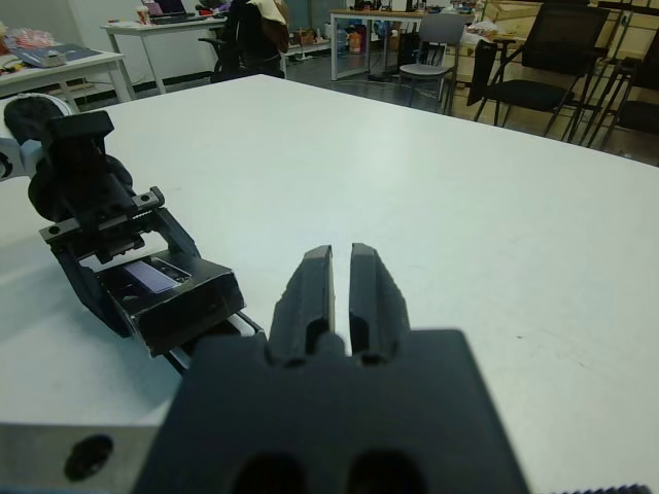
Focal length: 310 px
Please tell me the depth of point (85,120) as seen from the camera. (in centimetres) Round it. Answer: It's roughly 21 centimetres from the lens.
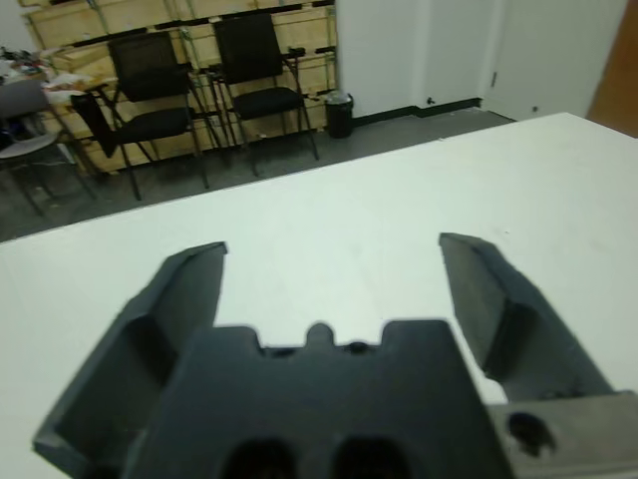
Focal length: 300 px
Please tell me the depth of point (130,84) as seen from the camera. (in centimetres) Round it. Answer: It's roughly 195 centimetres from the lens.
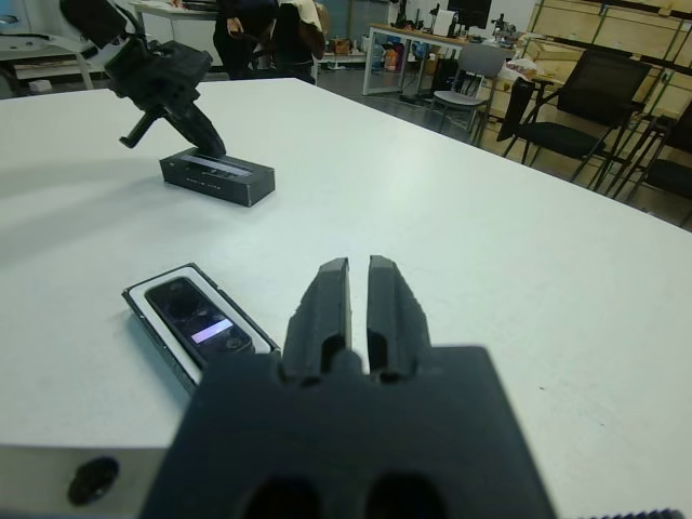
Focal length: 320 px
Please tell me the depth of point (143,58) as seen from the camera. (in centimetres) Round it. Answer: It's roughly 31 centimetres from the lens.
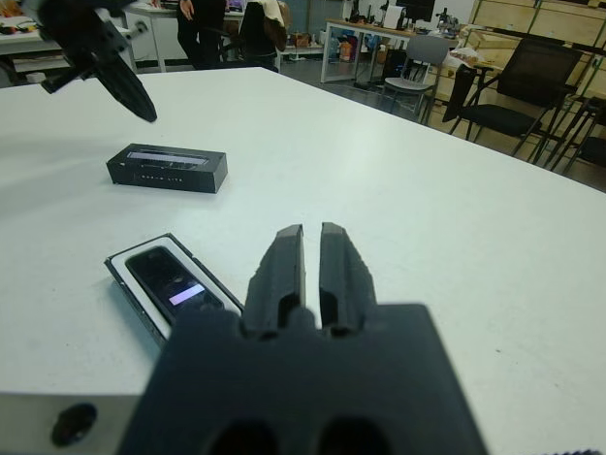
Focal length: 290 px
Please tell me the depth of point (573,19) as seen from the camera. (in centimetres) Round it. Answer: It's roughly 191 centimetres from the lens.
